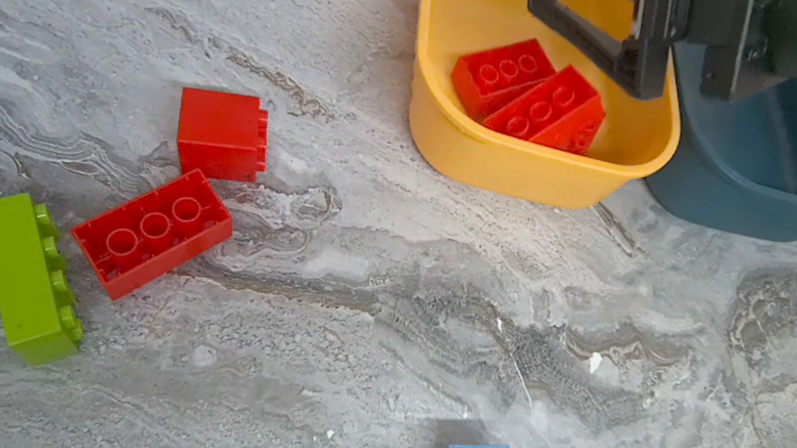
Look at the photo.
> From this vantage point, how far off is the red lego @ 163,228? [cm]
28.9 centimetres
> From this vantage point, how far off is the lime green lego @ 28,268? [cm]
24.9 centimetres
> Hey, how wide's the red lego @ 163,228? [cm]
3.7 centimetres
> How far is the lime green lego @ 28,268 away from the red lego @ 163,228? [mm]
58 millimetres
